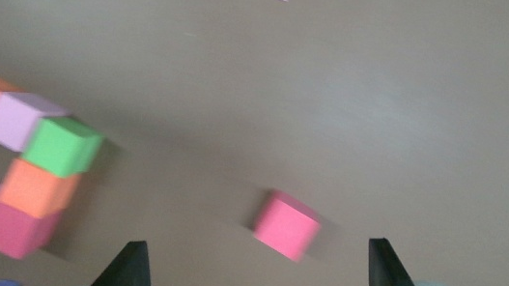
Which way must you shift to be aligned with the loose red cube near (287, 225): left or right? Right!
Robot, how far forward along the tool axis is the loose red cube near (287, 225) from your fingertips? The loose red cube near (287, 225): 0.309 m.
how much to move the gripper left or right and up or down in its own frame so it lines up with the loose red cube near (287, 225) The gripper should go 0.018 m right and 0.130 m down.
